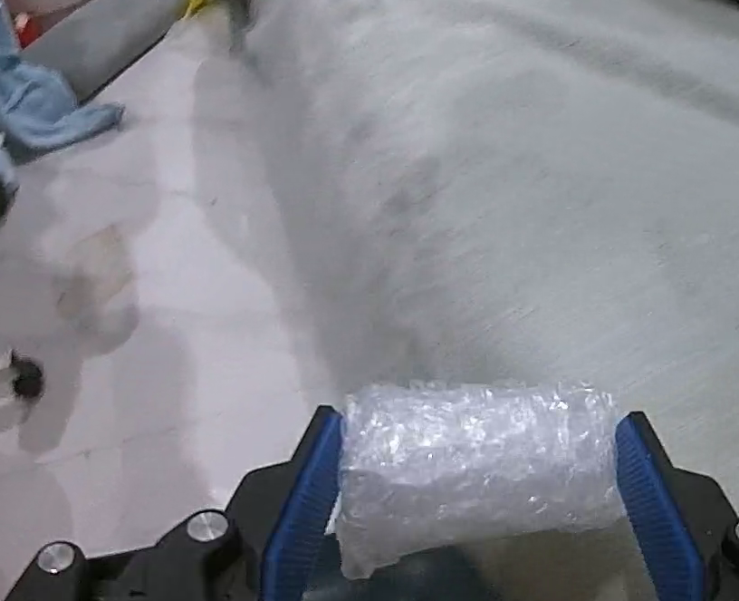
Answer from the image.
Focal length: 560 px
<question>Which is nearer to us in this shot, pixel (x=388, y=356) or the bed @ (x=574, y=186)?
A) the bed @ (x=574, y=186)
B) pixel (x=388, y=356)</question>
<answer>A) the bed @ (x=574, y=186)</answer>
<question>Say how far the bed @ (x=574, y=186) is from pixel (x=186, y=64).
A) 3168 millimetres
B) 648 millimetres
C) 1100 millimetres
D) 1867 millimetres</question>
<answer>C) 1100 millimetres</answer>
<question>Next: pixel (x=543, y=190) or pixel (x=444, y=509), which is closer to the camera?
A) pixel (x=444, y=509)
B) pixel (x=543, y=190)</question>
<answer>A) pixel (x=444, y=509)</answer>
<question>Depth comparison between pixel (x=489, y=230) and pixel (x=674, y=528): which is farther?
A) pixel (x=489, y=230)
B) pixel (x=674, y=528)</question>
<answer>A) pixel (x=489, y=230)</answer>
